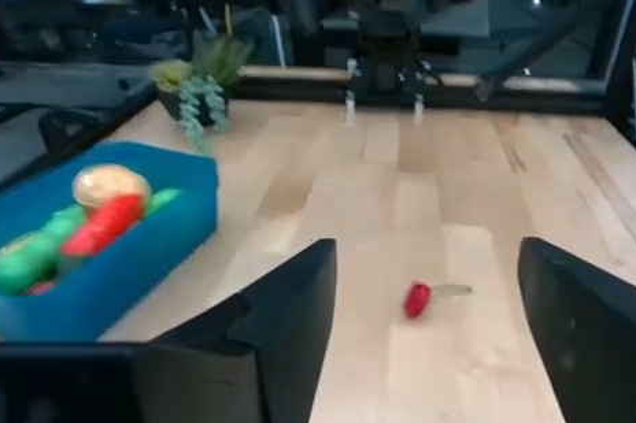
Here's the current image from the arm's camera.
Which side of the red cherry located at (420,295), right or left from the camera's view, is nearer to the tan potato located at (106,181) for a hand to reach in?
Left
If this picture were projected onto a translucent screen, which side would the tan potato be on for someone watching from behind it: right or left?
Right
